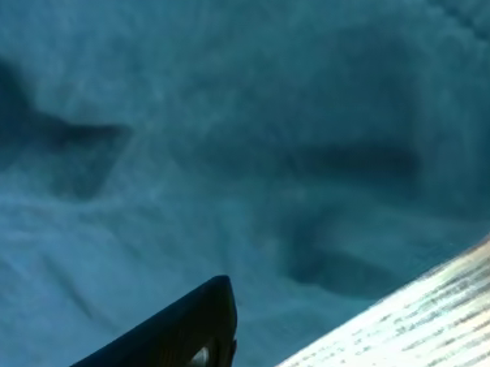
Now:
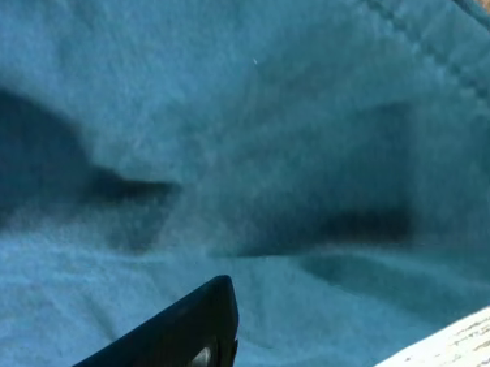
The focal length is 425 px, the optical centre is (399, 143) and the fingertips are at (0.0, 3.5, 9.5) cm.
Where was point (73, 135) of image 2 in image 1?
[12, 80]
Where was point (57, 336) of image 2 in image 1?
[17, 298]
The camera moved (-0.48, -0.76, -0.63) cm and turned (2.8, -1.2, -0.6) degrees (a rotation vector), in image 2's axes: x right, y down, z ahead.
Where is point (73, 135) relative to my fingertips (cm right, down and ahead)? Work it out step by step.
Same point in image 1: (12, 80)
Lens distortion: small
Without the rotation = (12, 80) rotated by (-2.8, 1.2, 0.6) degrees = (31, 98)
Shift in x = 31 - 73 = -42 px
Pixels from centre = 31 - 399 = -368 px
Depth = (focal length · move right - pixels from centre · move ahead) / shift = (425 · (-0.48) - (-368) · (-0.63)) / (-42) = (-204 - 231.84) / (-42) = -435.84 / (-42) = 10.4 cm
Right of the camera = (x - centre x) · depth / focal length = (73 - 399) · 10.4 / 425 = -8.0 cm
Down from the camera = (y - centre y) · depth / focal length = (135 - 143) · 10.4 / 425 = -0.2 cm
From the fingertips = (right, down, depth) - fingertips = (-8.0, -0.2, 10.4) - (0.0, 3.5, 9.5) = (-8.0, -3.7, 0.9) cm
Would closing now pinch that exact spot? no
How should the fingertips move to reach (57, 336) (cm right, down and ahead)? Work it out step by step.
Same point in image 1: (17, 298)
Lens distortion: small
Without the rotation = (17, 298) rotated by (-2.8, 1.2, 0.6) degrees = (24, 315)
Shift in x = 24 - 57 = -33 px
Pixels from centre = 24 - 399 = -375 px
Depth = (focal length · move right - pixels from centre · move ahead) / shift = (425 · (-0.48) - (-375) · (-0.63)) / (-33) = (-204 - 236.25) / (-33) = -440.25 / (-33) = 13.3 cm
Right of the camera ≈ -10.9 cm
Down from the camera ≈ 6.2 cm
From the fingertips = (right, down, depth) - fingertips = (-10.9, 6.2, 13.3) - (0.0, 3.5, 9.5) = (-10.9, 2.7, 3.8) cm
Would closing now pinch that exact spot? no
